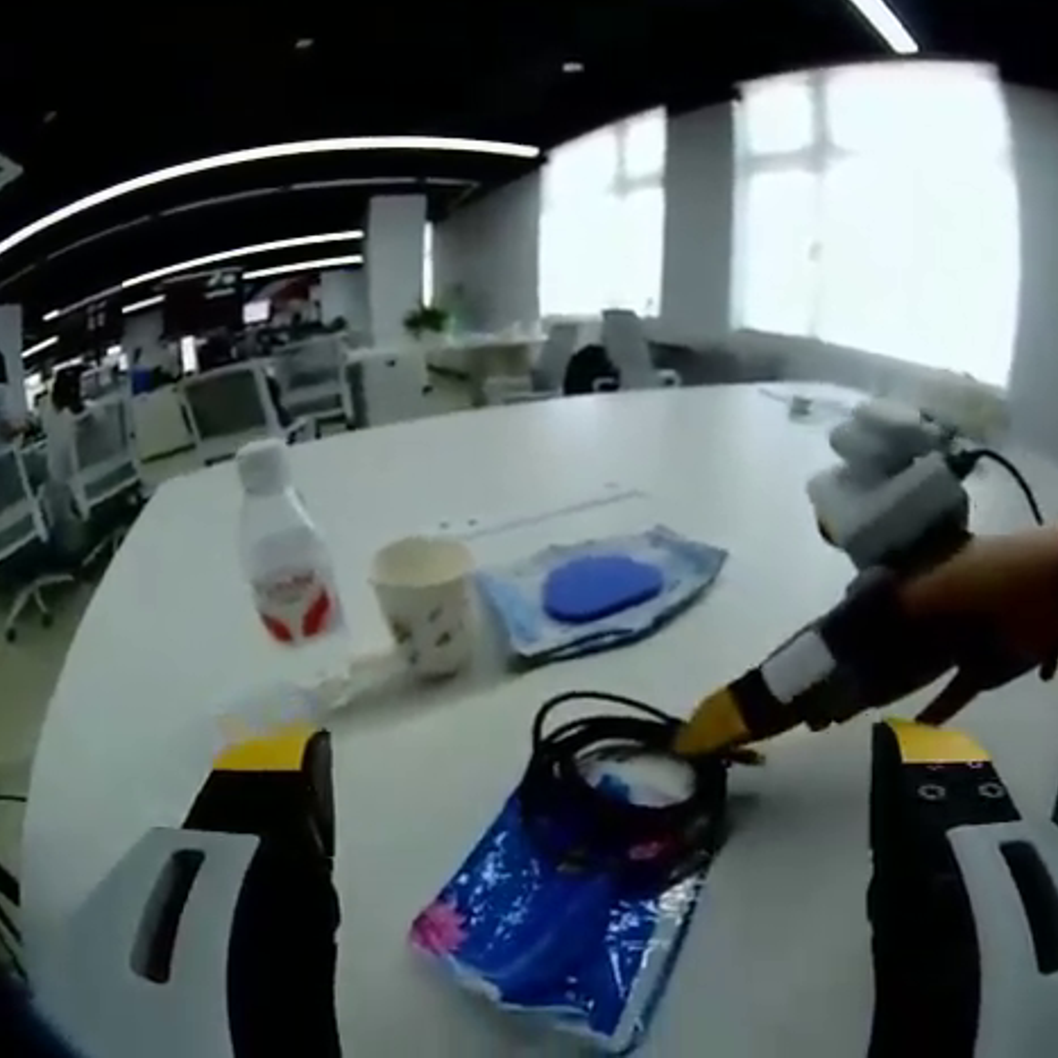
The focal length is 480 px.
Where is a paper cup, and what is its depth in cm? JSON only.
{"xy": [422, 606], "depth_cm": 27.9}
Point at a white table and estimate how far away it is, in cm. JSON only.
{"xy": [495, 458], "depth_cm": 74.5}
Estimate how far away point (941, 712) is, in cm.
16.8
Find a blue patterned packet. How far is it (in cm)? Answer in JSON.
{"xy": [551, 911], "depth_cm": 15.9}
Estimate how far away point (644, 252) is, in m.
3.195
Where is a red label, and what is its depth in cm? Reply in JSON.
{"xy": [313, 615], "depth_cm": 24.4}
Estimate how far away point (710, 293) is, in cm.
280.2
